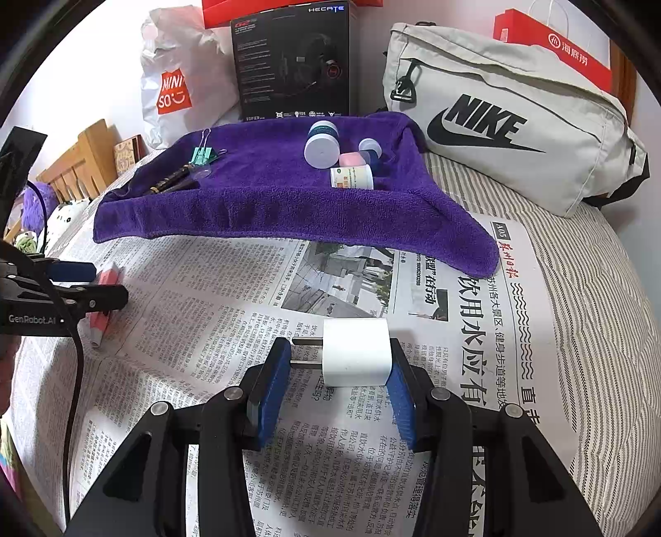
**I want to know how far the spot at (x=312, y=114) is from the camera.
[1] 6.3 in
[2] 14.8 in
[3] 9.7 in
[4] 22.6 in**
[2]

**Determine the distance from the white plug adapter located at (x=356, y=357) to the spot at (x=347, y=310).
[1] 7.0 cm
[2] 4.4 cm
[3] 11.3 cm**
[2]

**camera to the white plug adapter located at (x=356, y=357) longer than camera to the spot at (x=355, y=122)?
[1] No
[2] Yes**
[1]

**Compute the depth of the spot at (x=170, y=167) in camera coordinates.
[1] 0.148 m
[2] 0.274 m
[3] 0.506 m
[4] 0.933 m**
[2]

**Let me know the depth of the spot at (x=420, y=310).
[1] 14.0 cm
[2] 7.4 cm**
[1]

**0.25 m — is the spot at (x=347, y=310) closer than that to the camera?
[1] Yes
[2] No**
[1]

